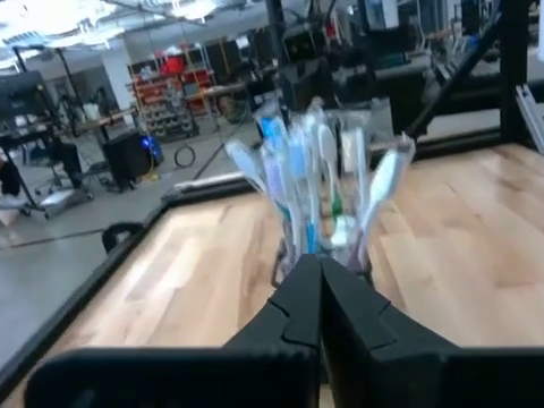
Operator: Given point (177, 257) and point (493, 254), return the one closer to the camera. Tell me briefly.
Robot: Looks like point (493, 254).
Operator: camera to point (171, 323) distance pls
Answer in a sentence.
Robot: I'd say 0.446 meters.
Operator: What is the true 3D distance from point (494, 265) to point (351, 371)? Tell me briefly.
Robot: About 0.410 meters, straight-line.
